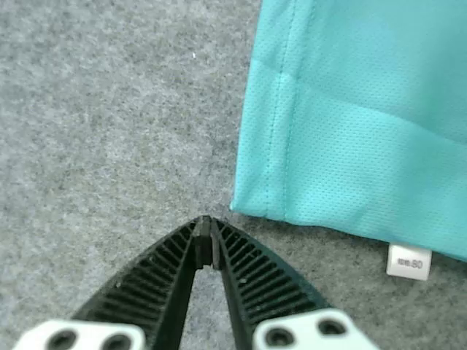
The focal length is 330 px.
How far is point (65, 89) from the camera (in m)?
0.137
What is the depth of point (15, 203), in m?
0.142
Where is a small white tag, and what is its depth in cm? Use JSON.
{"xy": [408, 259], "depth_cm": 12.2}
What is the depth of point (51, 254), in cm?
14.2
